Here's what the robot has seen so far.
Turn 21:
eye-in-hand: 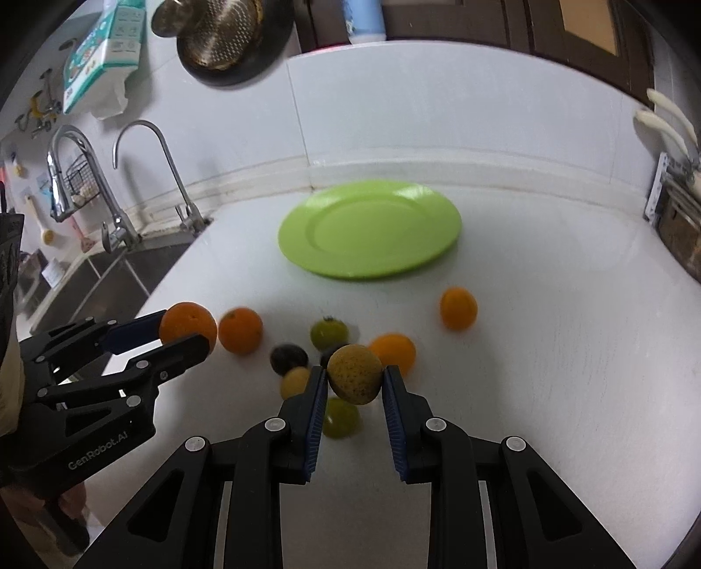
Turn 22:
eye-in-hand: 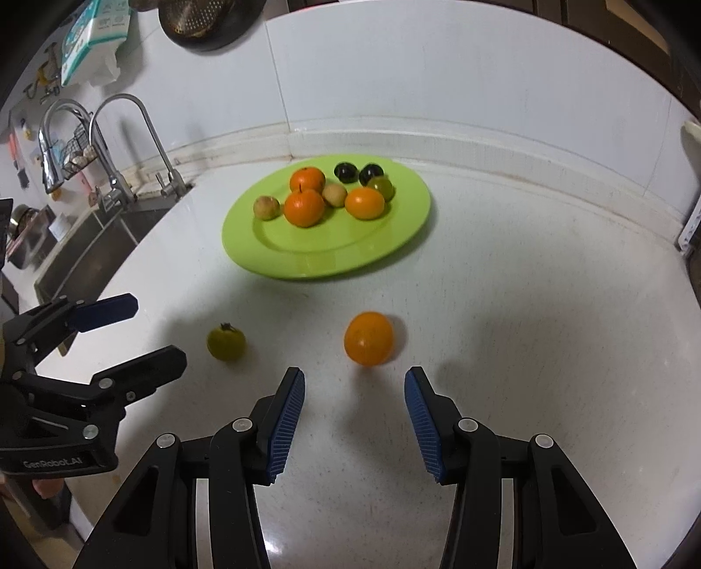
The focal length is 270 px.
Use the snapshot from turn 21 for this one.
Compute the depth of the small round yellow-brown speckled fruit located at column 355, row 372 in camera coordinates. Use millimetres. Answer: Approximately 112 millimeters
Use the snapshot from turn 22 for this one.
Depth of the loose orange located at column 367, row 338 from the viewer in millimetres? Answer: Approximately 157 millimeters
